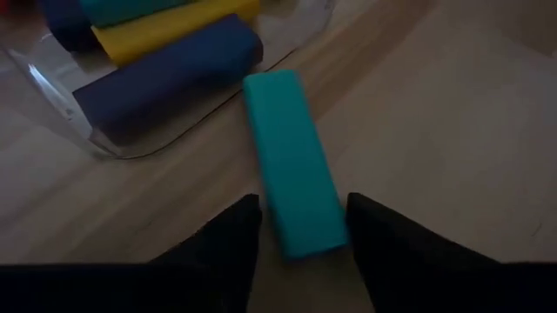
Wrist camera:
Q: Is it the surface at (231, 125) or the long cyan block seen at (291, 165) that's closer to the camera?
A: The long cyan block seen at (291, 165).
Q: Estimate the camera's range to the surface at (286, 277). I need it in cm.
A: 9.7 cm.
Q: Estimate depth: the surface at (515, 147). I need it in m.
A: 0.123 m.
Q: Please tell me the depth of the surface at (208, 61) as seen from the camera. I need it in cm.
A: 11.3 cm.
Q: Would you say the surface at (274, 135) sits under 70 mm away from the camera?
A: No.
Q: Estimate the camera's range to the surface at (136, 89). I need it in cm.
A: 10.6 cm.
